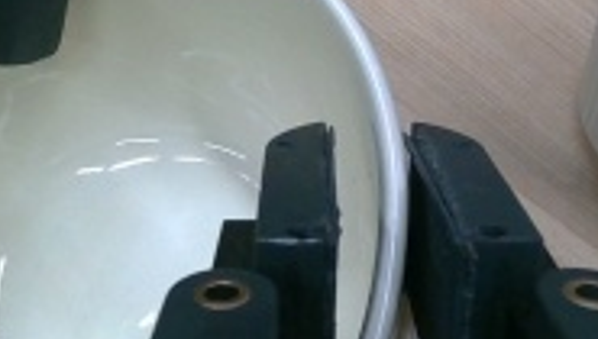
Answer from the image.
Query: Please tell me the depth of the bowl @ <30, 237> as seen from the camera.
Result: About 16.4 cm.
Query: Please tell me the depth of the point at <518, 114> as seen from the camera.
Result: About 23.6 cm.
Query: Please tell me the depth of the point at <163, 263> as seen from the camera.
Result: About 16.5 cm.
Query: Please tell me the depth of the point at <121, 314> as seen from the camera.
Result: About 16.5 cm.
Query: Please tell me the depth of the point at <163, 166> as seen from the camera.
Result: About 16.3 cm.
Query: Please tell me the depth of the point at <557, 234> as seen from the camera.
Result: About 21.0 cm.
